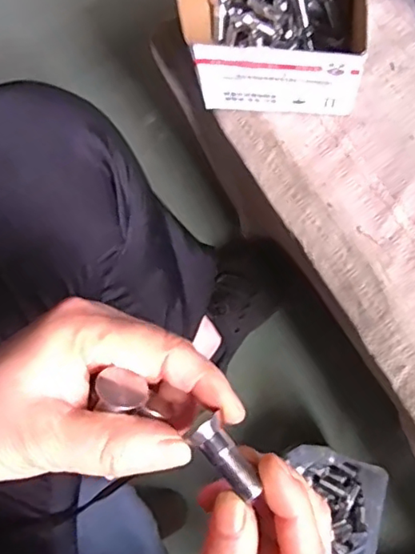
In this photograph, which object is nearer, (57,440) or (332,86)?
(57,440)

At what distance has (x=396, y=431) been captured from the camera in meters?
0.689

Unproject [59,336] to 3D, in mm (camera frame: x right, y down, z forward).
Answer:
(-55, 22, 225)

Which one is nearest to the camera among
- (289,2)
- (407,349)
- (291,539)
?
(291,539)

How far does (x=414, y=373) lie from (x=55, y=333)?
0.278 m

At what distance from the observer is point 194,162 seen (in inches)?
32.44

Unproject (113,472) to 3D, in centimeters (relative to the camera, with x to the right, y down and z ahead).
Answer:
(-3.2, 7.1, 21.4)

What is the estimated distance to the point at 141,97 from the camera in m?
0.855

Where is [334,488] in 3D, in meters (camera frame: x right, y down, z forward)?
(0.139, 0.226, 0.594)

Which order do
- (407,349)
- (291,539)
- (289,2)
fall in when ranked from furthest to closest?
(289,2) → (407,349) → (291,539)

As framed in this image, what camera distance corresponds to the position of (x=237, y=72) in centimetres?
41.5

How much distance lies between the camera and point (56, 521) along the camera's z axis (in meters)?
0.448

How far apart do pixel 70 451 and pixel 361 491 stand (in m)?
0.469

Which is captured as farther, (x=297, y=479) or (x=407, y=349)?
(x=407, y=349)

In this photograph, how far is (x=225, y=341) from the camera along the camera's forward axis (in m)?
0.643

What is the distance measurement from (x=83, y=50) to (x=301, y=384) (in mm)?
637

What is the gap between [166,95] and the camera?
823 mm

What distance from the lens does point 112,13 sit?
90.9 centimetres

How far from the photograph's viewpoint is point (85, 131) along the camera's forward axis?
0.381 meters

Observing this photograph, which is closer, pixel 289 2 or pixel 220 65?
pixel 220 65

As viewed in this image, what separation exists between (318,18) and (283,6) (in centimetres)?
3.2

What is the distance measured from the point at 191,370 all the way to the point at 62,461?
56mm
